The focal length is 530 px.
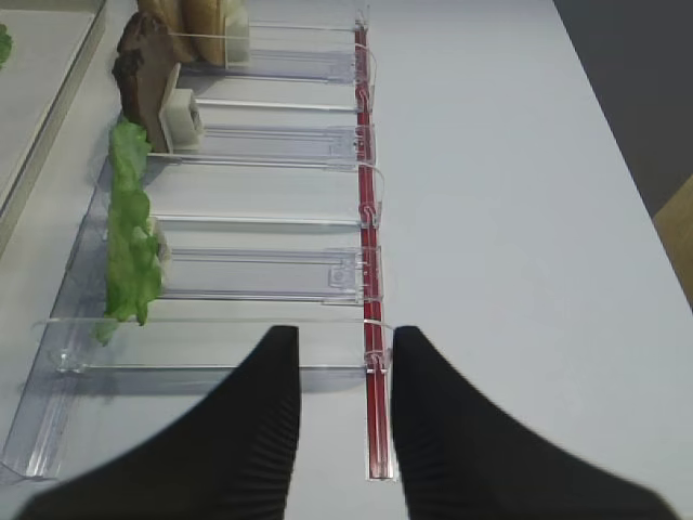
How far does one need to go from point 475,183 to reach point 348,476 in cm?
22.3

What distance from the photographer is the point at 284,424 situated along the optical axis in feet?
0.32

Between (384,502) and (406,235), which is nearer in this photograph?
(384,502)

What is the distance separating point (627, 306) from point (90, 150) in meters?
0.38

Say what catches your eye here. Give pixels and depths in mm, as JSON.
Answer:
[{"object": "red strip", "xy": [368, 217], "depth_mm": 363}, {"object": "lettuce", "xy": [131, 232], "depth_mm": 238}]

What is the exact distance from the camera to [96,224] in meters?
0.34

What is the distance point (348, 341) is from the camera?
306 millimetres

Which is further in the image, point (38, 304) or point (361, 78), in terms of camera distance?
point (361, 78)

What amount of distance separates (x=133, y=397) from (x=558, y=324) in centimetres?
24.6

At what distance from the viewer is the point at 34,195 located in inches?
14.01

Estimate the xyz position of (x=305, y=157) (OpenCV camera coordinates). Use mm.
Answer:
(-33, -64, 394)

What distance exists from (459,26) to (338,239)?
286 millimetres

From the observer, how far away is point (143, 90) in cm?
31.8

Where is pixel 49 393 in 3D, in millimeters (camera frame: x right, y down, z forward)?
(-157, 78, 278)

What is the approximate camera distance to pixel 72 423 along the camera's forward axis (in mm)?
270

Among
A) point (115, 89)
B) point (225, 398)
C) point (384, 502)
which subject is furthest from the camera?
point (115, 89)

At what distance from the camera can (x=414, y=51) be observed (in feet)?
1.58

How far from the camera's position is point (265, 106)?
0.42m
